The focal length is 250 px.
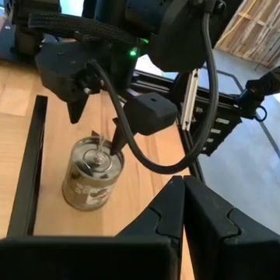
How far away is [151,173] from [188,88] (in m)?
0.255

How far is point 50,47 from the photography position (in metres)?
0.278

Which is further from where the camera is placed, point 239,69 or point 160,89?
point 239,69

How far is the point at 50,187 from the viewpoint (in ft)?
1.320

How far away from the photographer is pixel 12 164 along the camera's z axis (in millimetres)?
245

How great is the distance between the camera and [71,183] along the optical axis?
36.9cm

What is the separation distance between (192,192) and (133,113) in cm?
20.6

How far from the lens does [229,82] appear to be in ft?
9.824

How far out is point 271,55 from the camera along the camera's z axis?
358.7 cm

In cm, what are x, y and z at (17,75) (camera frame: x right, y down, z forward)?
(-25.2, -13.2, 53.7)

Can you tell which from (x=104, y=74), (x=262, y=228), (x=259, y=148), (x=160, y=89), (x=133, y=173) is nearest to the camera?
(x=262, y=228)

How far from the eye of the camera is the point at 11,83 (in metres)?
0.519

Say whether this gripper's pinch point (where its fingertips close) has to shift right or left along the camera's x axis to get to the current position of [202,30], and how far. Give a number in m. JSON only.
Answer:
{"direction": "right", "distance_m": 0.033}

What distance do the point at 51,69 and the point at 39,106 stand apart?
3.9 cm

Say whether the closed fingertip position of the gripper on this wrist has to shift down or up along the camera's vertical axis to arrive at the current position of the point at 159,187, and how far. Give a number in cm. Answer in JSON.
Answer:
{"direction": "down", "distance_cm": 7.1}

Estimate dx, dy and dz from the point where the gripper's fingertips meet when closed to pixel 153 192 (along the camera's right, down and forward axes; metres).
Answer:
(0.008, 0.077, 0.359)

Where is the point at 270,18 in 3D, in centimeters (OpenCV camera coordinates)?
(176.8, -163.3, 327.2)

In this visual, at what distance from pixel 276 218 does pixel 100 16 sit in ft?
6.369

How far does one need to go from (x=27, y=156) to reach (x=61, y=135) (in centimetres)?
26.3

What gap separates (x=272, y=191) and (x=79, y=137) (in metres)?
1.902

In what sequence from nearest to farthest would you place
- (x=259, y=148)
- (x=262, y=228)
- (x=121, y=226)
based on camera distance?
(x=262, y=228) < (x=121, y=226) < (x=259, y=148)

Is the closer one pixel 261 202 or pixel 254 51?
pixel 261 202

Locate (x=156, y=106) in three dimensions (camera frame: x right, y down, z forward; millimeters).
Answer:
(18, -37, 280)

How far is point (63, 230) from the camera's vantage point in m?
0.368

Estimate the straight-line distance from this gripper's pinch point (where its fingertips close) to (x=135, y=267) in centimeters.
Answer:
7.5

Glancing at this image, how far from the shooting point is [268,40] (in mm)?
3460
